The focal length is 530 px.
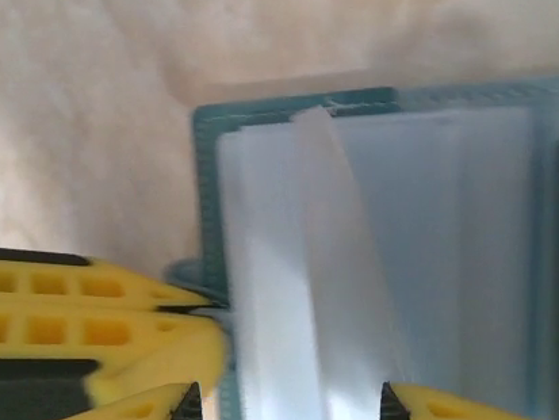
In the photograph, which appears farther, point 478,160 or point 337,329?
point 337,329

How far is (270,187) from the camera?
0.13 meters

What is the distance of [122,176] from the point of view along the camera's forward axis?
0.17m

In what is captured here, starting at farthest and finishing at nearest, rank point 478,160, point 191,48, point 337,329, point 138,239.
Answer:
point 138,239
point 191,48
point 337,329
point 478,160

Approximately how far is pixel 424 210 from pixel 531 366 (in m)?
0.03

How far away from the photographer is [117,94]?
0.542 feet

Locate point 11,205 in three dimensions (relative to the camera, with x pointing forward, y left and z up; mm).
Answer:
(224, 112, 2)

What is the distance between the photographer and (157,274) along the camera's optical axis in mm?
165

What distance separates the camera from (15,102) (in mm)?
209

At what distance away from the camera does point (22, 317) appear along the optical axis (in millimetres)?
110

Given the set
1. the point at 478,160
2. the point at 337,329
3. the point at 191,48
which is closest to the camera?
the point at 478,160

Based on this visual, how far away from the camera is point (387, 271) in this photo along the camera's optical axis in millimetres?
110

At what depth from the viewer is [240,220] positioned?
0.443ft

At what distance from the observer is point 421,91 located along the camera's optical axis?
10.2 centimetres

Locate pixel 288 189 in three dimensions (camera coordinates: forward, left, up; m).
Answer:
(0.123, -0.002, 0.005)

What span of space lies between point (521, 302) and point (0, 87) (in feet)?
0.68

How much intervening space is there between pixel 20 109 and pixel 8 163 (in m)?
0.03

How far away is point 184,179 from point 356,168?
0.06 metres

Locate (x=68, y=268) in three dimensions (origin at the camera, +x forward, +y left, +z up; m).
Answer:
(0.134, 0.053, -0.015)

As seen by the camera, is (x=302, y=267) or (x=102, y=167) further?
(x=102, y=167)

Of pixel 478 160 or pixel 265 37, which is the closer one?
pixel 478 160

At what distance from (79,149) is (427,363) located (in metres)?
0.14

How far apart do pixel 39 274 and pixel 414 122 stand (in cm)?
9.4
